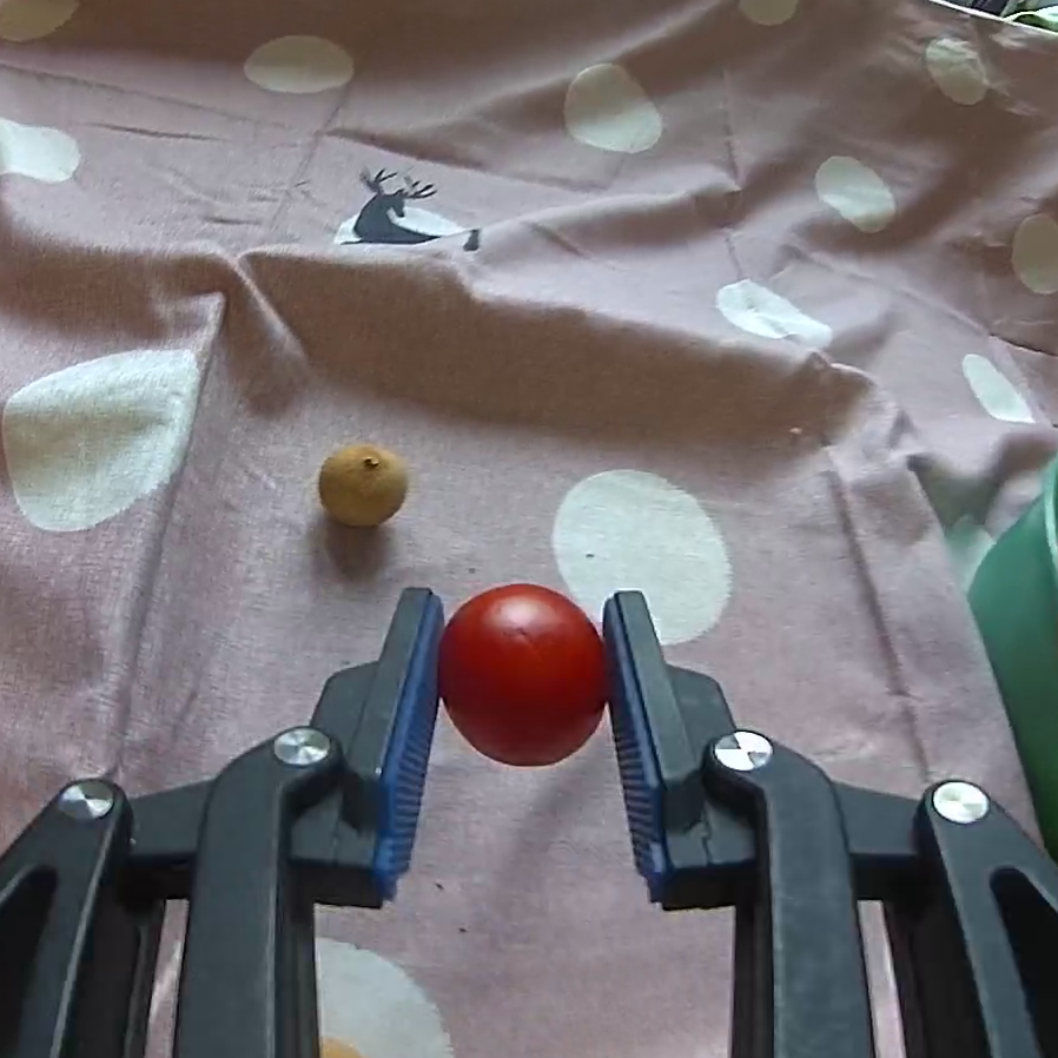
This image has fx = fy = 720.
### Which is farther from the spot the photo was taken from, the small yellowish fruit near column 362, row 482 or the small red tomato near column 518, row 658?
the small yellowish fruit

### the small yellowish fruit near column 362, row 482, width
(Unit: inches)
approximately 1.0 inches

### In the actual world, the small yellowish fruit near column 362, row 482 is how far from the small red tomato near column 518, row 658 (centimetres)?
approximately 11.2 centimetres

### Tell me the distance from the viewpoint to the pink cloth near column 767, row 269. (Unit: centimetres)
approximately 40.5 centimetres

